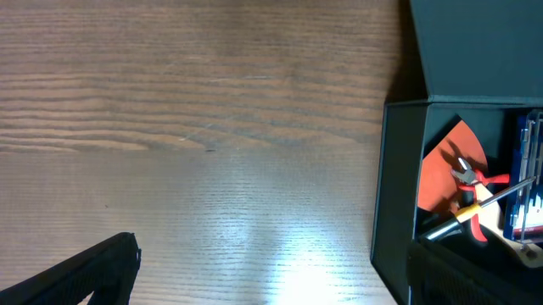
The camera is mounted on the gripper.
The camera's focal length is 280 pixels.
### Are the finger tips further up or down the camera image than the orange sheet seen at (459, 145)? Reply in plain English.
The finger tips are further down in the camera image.

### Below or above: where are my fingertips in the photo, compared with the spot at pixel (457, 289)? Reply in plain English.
The fingertips appear above the spot at pixel (457, 289) in the photo.

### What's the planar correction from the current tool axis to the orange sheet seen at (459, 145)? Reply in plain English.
Move the gripper 19.1cm to the right and 4.4cm down.

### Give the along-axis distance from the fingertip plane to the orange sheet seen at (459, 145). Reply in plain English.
18.5cm more.

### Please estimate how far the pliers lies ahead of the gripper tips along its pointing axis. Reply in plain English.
15.6cm from the fingertips.

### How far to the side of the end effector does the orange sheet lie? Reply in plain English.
About 19.1cm to the right.

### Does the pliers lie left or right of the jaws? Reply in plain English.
right

